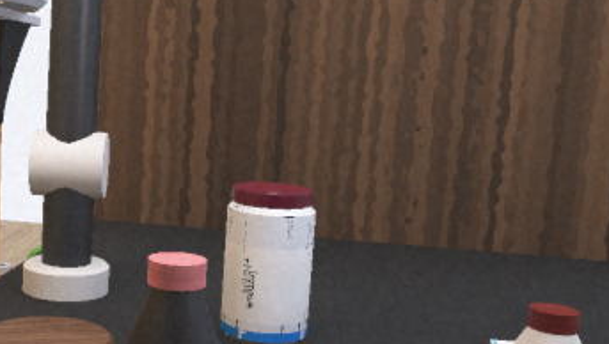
1. From this vantage point, how far off is the point at (77, 107) in m? Return JSON.
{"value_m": 0.830}
2. From this vantage point, how far off is the jar at (267, 263) in m? Return JSON.
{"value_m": 0.747}
3. From this vantage point, how far off is the point at (196, 268) in m? Return JSON.
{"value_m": 0.410}
4. From this vantage point, how far off is the point at (434, 215) in m? Return JSON.
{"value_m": 1.311}
5. From this vantage point, how far off is the point at (229, 334) in m? Return JSON.
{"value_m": 0.767}
6. From this vantage point, how far off is the point at (59, 203) in m? Return JSON.
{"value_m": 0.833}
7. Would you say the point at (251, 332) sits under 0.5 metres away from the camera? Return JSON.
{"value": false}
8. What's the camera's distance to the point at (292, 334) in m? Return JSON.
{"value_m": 0.765}
